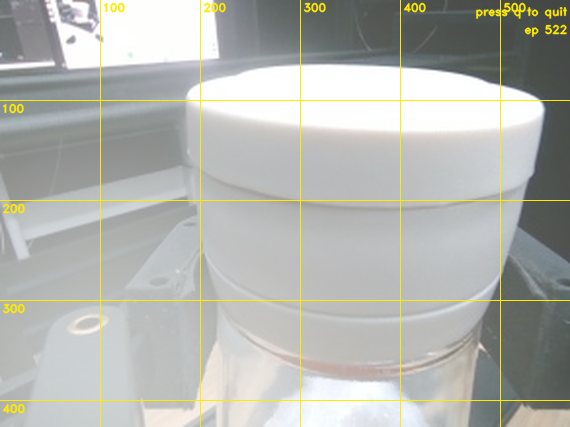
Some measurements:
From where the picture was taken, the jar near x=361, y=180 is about six centimetres away.
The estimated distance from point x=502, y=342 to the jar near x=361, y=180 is five centimetres.
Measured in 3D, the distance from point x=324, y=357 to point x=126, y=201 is one hundred sixty-nine centimetres.
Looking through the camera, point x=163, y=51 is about one hundred eighty-four centimetres away.
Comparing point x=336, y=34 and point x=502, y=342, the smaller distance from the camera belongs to point x=502, y=342.
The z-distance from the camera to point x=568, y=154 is ninety-nine centimetres.
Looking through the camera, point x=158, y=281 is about eight centimetres away.
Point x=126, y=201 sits one hundred sixty-four centimetres from the camera.
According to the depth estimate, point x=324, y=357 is seven centimetres from the camera.
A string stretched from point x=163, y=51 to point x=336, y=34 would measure eighty-two centimetres.
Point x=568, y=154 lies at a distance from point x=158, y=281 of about one hundred sixteen centimetres.
